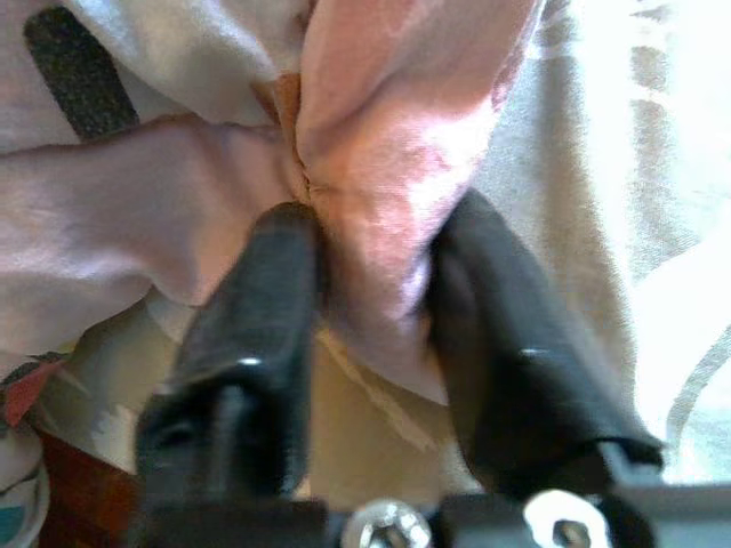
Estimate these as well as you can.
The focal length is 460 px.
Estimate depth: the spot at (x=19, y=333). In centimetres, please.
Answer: 9.8 centimetres, roughly.
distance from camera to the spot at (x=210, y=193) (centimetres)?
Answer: That's 9.8 centimetres.
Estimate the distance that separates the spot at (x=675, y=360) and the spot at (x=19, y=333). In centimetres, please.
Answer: Estimated: 13.6 centimetres.
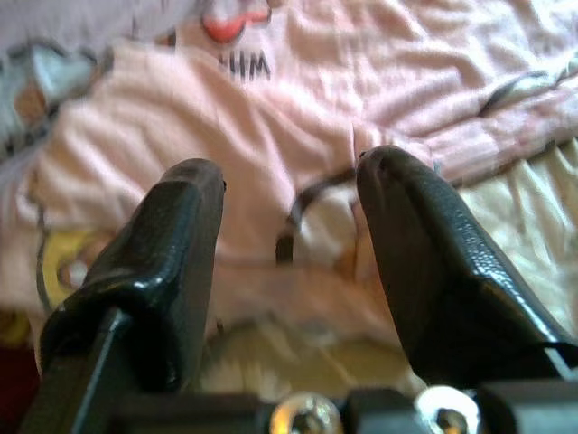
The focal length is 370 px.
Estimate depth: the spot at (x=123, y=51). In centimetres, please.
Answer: 26.4 centimetres, roughly.
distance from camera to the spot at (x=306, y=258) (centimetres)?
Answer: That's 21.4 centimetres.
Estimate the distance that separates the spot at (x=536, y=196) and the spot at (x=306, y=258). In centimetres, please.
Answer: Estimated: 20.0 centimetres.
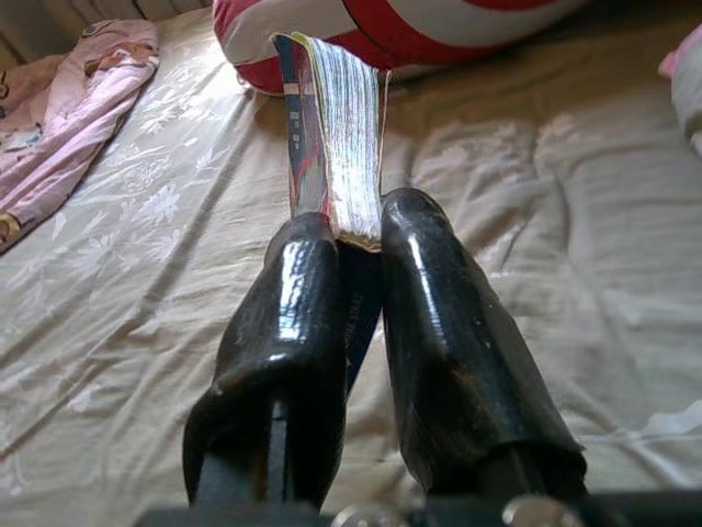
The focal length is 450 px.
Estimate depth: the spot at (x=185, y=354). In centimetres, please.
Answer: 42.8 centimetres, roughly.
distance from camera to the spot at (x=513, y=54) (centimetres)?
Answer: That's 58.1 centimetres.
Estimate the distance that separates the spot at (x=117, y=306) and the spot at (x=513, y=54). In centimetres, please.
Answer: Estimated: 59.8 centimetres.
